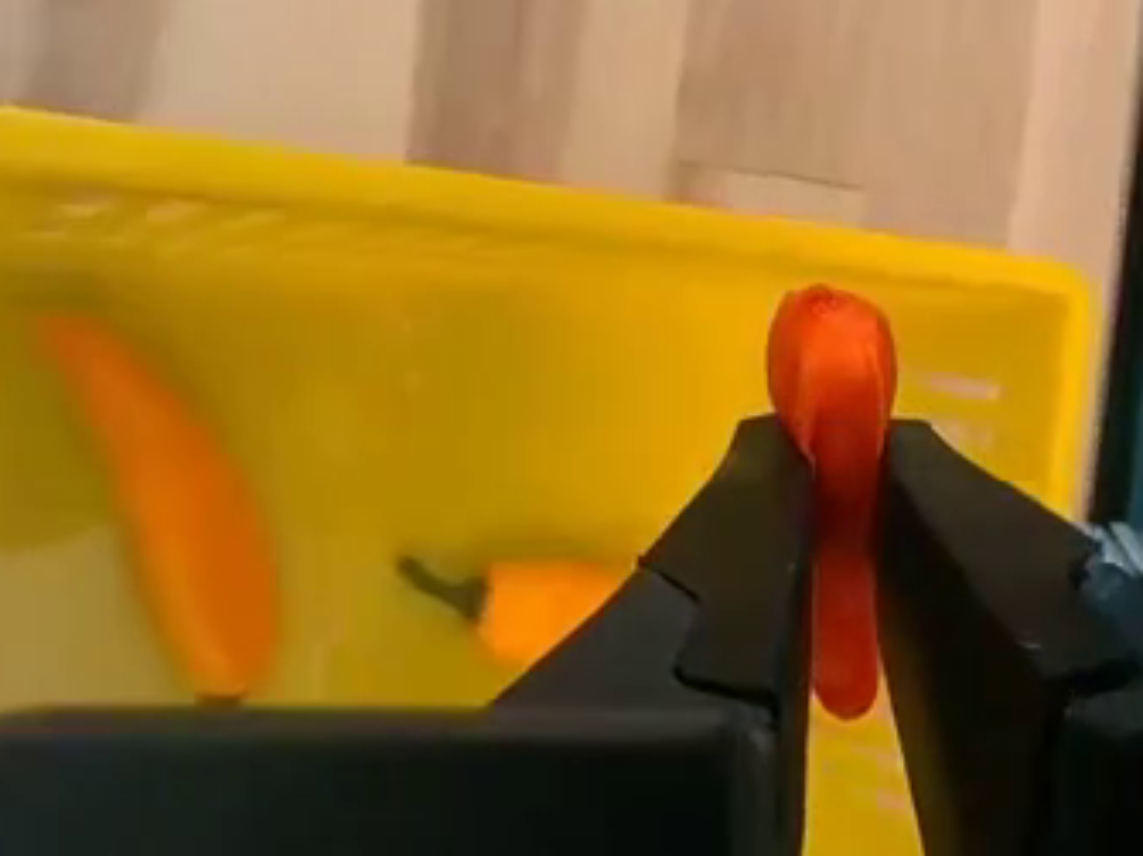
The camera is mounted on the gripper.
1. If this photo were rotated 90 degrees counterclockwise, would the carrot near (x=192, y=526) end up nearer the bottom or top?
bottom
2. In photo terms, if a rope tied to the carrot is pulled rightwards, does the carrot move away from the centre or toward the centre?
toward the centre
